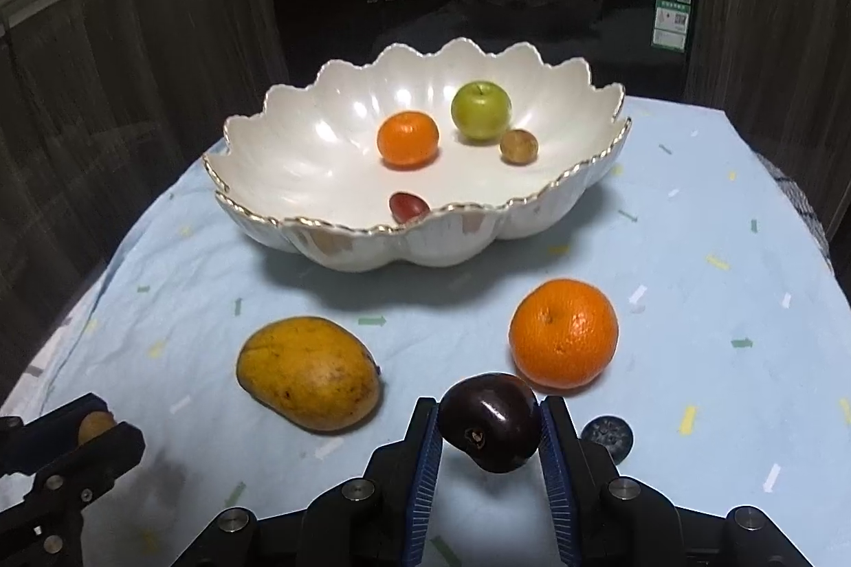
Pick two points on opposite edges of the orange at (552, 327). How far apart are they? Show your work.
Actual span ≈ 4.4 cm
Opposite edges: (521, 302), (605, 369)
Apparent span = √((605 - 521)² + (369 - 302)²) = 107 px
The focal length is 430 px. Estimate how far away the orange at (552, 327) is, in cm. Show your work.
Distance = focal length × actual span / apparent span = 430 × 4.4 / 107 = 17.7 cm
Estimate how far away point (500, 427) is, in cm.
10.6
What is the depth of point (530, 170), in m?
0.291
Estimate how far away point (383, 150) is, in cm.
28.8
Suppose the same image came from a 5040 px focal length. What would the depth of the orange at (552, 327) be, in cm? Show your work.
Distance = focal length × actual span / apparent span = 5040 × 4.4 / 107 = 207.3 cm
